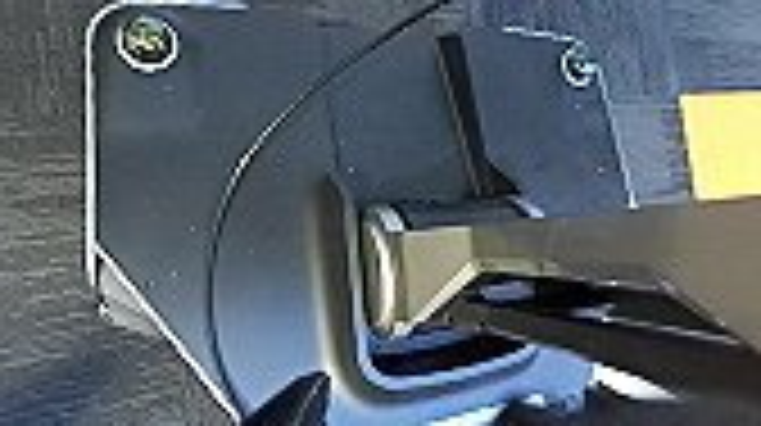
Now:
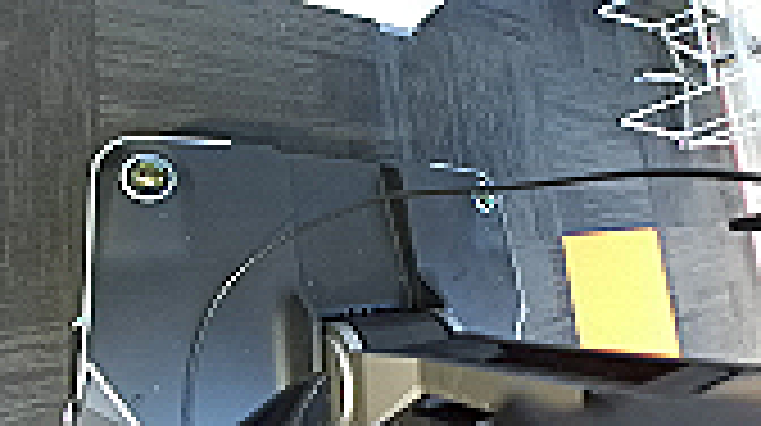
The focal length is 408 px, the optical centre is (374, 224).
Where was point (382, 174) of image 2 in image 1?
[442, 50]
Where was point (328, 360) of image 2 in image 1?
[364, 245]
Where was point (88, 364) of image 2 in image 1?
[97, 249]
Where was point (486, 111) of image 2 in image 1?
out of view
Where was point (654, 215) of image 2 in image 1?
out of view
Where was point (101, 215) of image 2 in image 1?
[101, 86]
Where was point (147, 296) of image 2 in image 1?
[156, 177]
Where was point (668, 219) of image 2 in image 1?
out of view
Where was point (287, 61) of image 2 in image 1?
out of view
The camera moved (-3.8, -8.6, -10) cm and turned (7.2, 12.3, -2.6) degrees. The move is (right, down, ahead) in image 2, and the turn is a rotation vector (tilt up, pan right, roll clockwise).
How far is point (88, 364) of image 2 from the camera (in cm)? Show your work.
Match in image 1: (97, 249)
Lens distortion: small
Without the rotation = (97, 249) rotated by (-7.2, -12.3, 2.6) degrees = (-64, 294)
Disparity in x = -64 - 88 = -152 px
Pixels from centre = -64 - 374 = -438 px
Depth = (focal length * move right - pixels from centre * move ahead) / disparity = (408 * (-3.8) - (-438) * (-10)) / (-152) = (-1550.4 - 4380) / (-152) = -5930.4 / (-152) = 39.0 cm
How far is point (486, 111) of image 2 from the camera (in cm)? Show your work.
Match in image 1: out of view, so can't triangulate
Depth: about 121.6 cm
